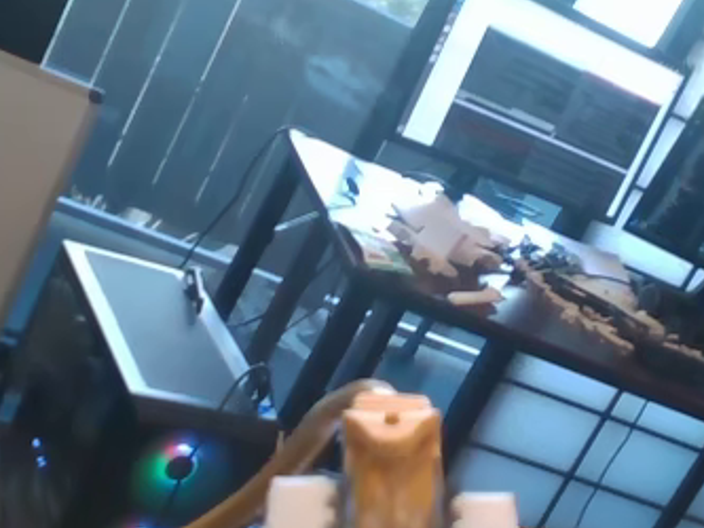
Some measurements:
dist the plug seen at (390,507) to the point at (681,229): 2.4 metres
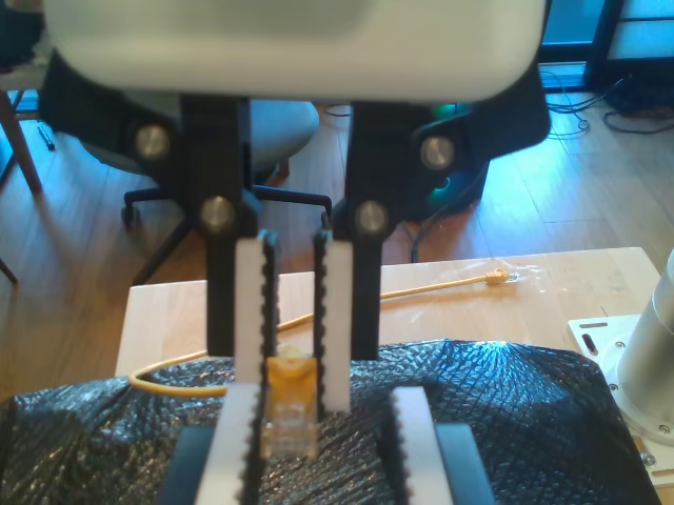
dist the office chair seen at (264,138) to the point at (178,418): 1.0 metres
